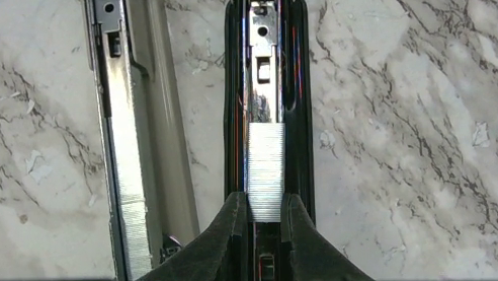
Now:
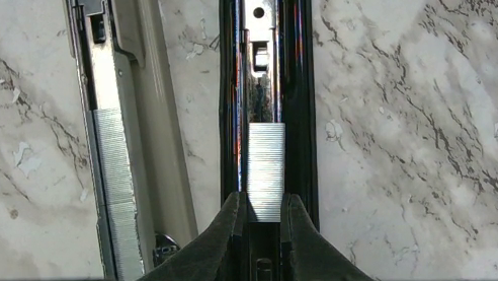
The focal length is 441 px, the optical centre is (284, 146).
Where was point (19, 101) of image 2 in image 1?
[33, 112]
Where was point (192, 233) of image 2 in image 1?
[195, 235]
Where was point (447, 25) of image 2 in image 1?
[428, 46]
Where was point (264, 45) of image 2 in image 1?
[267, 59]
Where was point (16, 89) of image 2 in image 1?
[31, 101]
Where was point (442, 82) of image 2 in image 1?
[425, 96]
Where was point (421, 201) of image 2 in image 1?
[408, 204]
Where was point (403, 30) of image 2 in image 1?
[389, 50]
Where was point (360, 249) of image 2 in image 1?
[352, 249]
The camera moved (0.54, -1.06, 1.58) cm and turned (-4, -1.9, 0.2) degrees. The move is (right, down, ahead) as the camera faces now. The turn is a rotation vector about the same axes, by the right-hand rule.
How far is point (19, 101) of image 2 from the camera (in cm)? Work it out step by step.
Same point in image 1: (33, 112)
Lens distortion: small
With the camera's turn undone = (33, 112) rotated by (4, 1.9, -0.2) degrees = (50, 83)
Parallax in x = 50 - 19 = 31 px
Pixels from centre = 50 - 284 = -234 px
Depth = (focal length * move right - pixels from centre * move ahead) / parallax = (441 * 0.54 - (-234) * 1.58) / 31 = (238.14 - (-369.72)) / 31 = 607.86 / 31 = 19.6 cm
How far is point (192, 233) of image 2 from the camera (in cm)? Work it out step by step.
Same point in image 1: (195, 235)
Lens distortion: small
With the camera's turn undone = (195, 235) rotated by (4, 1.9, -0.2) degrees = (211, 203)
Parallax in y = 203 - 233 = -30 px
Pixels from centre = 203 - 146 = 57 px
Depth = (focal length * move down - pixels from centre * move ahead) / parallax = (441 * (-1.06) - 57 * 1.58) / (-30) = (-467.46 - 90.06) / (-30) = -557.52 / (-30) = 18.6 cm
